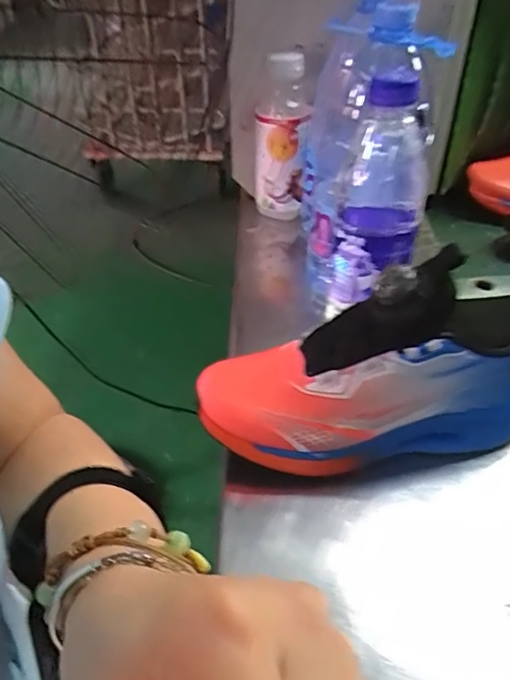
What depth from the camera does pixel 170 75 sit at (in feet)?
6.862

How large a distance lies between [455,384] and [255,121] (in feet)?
1.422

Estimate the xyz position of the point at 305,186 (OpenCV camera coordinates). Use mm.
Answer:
(58, -178, 679)

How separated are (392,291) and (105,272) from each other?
1878 millimetres

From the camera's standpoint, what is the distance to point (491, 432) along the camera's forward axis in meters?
0.417

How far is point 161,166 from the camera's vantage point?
90.45 inches

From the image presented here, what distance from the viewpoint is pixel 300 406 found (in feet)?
1.281

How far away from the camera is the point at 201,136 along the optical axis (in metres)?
2.155

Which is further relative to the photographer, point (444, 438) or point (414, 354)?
point (444, 438)

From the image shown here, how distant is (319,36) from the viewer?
2.215ft

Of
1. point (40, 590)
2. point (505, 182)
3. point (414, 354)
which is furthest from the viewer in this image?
point (505, 182)

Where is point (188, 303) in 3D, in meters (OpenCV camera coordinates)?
(-0.246, -0.130, 2.041)

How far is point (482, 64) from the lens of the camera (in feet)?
2.248

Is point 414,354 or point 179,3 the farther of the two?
point 179,3

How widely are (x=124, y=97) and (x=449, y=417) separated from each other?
2192 mm

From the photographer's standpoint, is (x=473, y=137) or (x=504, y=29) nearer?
(x=504, y=29)

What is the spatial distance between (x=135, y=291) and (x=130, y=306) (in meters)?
0.062

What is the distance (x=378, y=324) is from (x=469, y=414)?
99 mm

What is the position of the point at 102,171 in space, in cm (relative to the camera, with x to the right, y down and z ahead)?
(-63.5, -69.0, 235.3)

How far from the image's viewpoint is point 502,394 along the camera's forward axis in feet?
1.314

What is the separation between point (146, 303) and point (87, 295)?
0.775 feet

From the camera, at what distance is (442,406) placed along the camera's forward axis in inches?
15.40

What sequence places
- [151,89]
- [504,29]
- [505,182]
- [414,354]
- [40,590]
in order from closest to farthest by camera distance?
[40,590]
[414,354]
[504,29]
[505,182]
[151,89]
